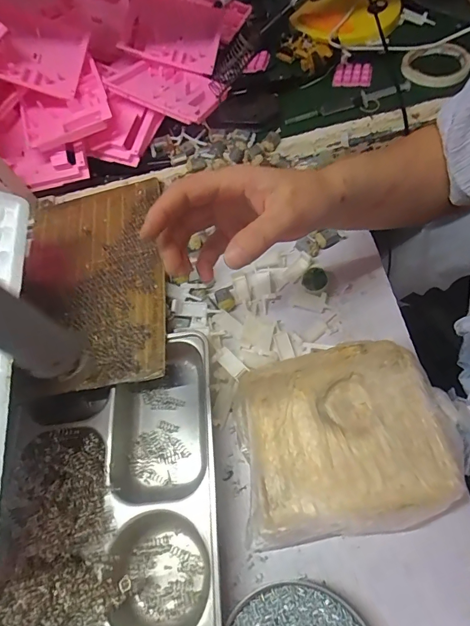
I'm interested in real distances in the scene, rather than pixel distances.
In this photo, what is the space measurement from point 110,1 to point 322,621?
2.979 feet

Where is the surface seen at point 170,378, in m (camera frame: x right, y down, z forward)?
(-0.074, 0.076, 0.459)

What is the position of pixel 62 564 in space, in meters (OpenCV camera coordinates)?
(-0.151, 0.220, 0.355)

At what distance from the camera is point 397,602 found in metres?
0.34

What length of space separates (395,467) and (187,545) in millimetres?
208

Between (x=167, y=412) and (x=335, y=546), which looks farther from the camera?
(x=167, y=412)

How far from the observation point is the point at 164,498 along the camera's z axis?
0.39 metres

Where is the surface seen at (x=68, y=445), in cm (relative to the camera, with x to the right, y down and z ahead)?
(-17.5, 13.9, 42.1)

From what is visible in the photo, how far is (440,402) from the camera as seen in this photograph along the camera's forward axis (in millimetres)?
372

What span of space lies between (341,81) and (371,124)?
123 mm

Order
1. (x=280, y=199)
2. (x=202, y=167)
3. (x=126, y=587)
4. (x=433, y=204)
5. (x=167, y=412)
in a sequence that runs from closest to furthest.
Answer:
(x=280, y=199) < (x=126, y=587) < (x=433, y=204) < (x=167, y=412) < (x=202, y=167)

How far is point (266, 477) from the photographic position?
373 millimetres

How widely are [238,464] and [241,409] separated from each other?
58 mm

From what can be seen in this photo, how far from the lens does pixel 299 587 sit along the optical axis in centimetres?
34.2

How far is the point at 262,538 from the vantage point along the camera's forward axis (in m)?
0.35

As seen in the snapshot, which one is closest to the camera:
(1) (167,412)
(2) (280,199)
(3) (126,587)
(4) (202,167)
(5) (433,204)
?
(2) (280,199)

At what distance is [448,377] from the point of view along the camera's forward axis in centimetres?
45.2

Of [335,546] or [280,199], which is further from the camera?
[335,546]

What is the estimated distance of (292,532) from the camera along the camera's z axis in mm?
345

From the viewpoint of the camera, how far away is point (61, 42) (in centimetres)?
59.4

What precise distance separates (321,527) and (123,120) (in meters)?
0.59

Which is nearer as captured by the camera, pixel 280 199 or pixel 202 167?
pixel 280 199

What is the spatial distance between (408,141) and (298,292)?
0.20 metres
